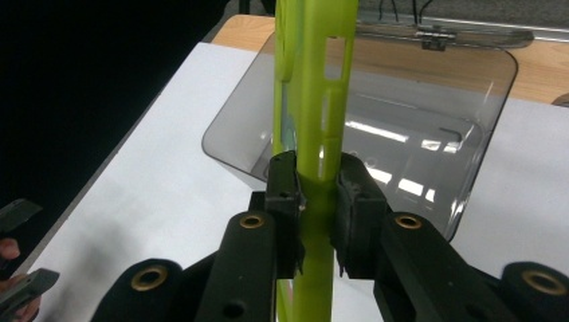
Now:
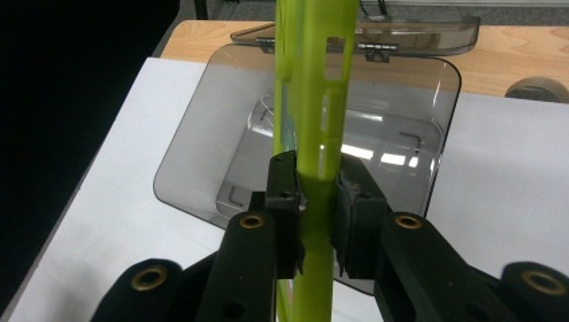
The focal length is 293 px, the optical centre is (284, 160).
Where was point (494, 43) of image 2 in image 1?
[542, 57]
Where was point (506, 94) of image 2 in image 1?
[553, 103]
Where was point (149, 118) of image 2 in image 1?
[194, 95]
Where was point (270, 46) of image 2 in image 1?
hidden
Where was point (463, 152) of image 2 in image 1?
[506, 150]
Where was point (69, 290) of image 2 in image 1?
[94, 243]
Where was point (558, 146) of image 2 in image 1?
out of view
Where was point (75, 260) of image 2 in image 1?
[104, 217]
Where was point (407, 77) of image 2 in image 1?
[453, 79]
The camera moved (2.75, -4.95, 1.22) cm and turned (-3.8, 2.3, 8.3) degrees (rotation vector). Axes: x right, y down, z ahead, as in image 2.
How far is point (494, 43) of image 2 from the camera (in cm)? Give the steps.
Match in image 1: (542, 57)
Lens distortion: small
With the camera's turn undone = (542, 57) rotated by (3.8, -2.3, -8.3) degrees = (510, 3)
Disparity in y = 3 - 43 = -40 px
Pixels from centre = 3 - 160 = -157 px
Depth = (focal length · move down - pixels from centre · move ahead) / disparity = (293 · (-4.95) - (-157) · 1.22) / (-40) = (-1450.35 - (-191.54)) / (-40) = -1258.81 / (-40) = 31.5 cm
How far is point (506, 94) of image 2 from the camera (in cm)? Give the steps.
Match in image 1: (553, 103)
Lens distortion: small
With the camera's turn undone = (553, 103) rotated by (3.8, -2.3, -8.3) degrees = (525, 48)
Disparity in y = 48 - 94 = -46 px
Pixels from centre = 48 - 160 = -112 px
Depth = (focal length · move down - pixels from centre · move ahead) / disparity = (293 · (-4.95) - (-112) · 1.22) / (-46) = (-1450.35 - (-136.64)) / (-46) = -1313.71 / (-46) = 28.6 cm
